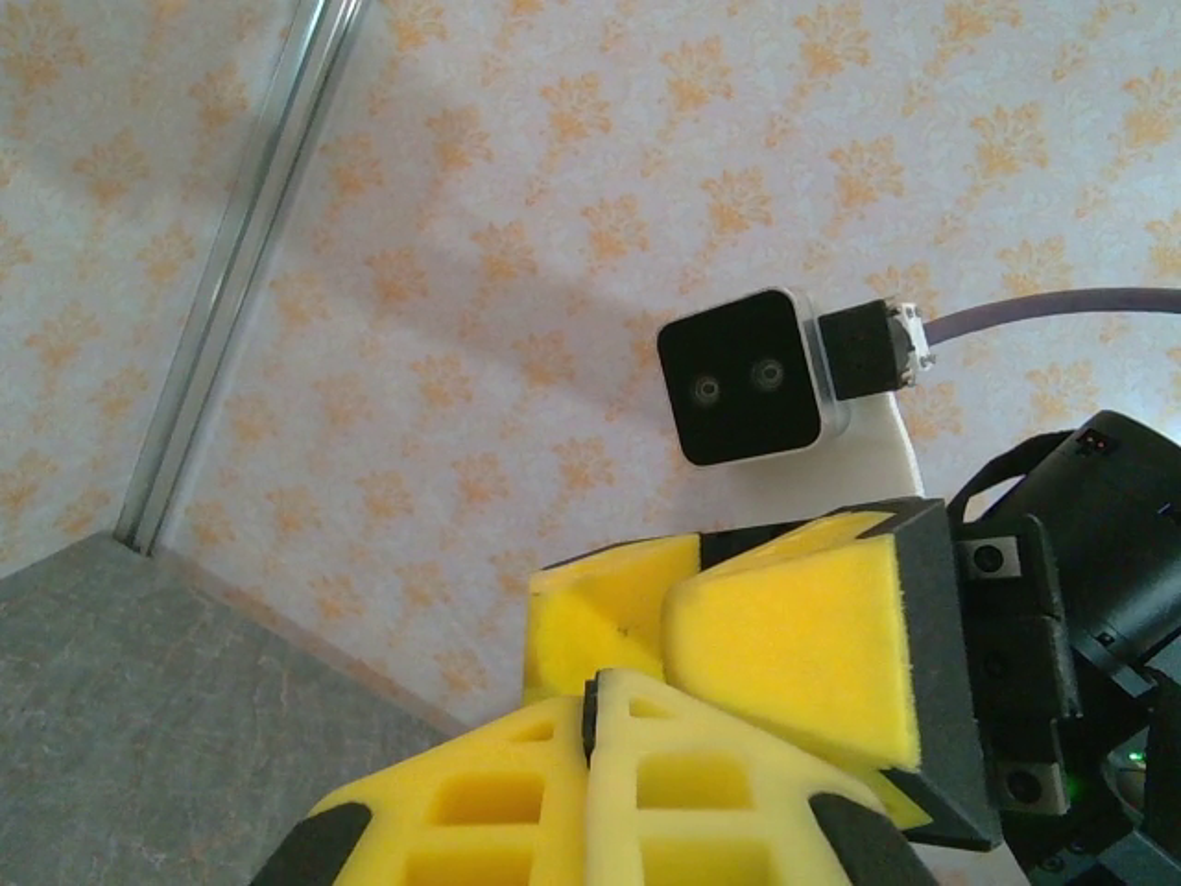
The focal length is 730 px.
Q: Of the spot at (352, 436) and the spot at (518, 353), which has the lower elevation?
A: spot at (352, 436)
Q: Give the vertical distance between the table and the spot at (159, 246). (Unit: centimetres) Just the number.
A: 29.1
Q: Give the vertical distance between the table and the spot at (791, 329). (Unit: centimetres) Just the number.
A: 48.4
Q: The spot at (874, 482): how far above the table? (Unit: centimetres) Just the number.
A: 46.1
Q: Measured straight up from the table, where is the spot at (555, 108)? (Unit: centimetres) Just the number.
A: 52.0
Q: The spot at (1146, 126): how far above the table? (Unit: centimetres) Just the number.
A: 70.0
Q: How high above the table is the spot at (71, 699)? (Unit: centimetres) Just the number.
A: 0.0
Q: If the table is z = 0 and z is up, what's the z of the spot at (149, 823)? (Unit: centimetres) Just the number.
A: 0.0
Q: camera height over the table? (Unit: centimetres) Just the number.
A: 49.2
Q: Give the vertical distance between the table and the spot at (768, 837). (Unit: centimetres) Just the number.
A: 45.2
